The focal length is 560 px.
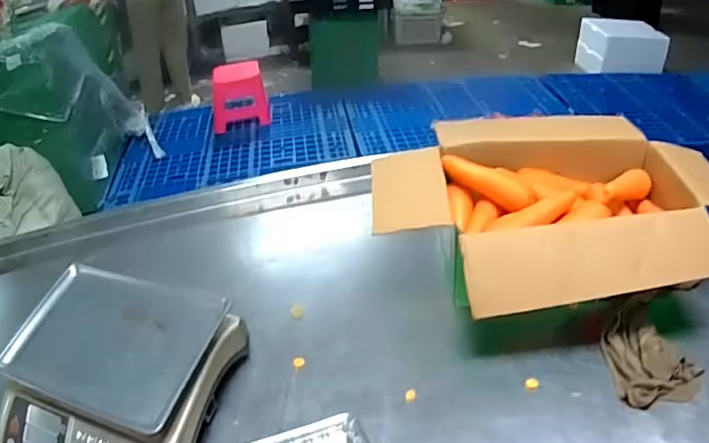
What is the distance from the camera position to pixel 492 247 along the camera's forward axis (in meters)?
0.80

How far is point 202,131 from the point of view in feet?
9.38

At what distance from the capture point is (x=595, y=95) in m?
3.15

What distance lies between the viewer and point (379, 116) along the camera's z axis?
2.86 meters

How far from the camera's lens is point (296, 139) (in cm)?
272.2

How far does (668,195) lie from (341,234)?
0.65m

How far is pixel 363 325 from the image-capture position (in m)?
0.89

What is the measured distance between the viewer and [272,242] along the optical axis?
3.583 feet

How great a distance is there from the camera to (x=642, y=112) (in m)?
2.88

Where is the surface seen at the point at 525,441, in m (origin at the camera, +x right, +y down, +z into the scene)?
(0.223, 0.296, 0.685)

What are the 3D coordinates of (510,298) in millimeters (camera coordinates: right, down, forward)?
(220, 109, 766)

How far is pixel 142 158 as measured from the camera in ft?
8.67

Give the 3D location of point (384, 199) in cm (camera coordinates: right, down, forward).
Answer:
(4.9, -3.6, 91.4)
